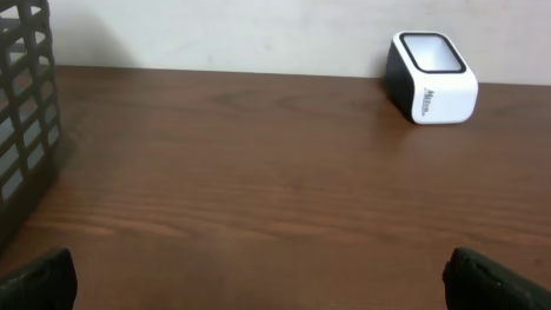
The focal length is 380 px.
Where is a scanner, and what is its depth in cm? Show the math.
Pixel: (432, 76)
Endpoints: (384, 78), (476, 78)
Span in pixels = 476 - 384 = 92 px
Real span ≈ 11.7 cm
Distance = focal length · real span / span in pixels = 380 · 11.7 / 92 = 48.3 cm
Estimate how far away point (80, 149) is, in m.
0.414
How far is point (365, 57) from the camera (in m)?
0.590
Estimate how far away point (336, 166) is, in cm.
41.1
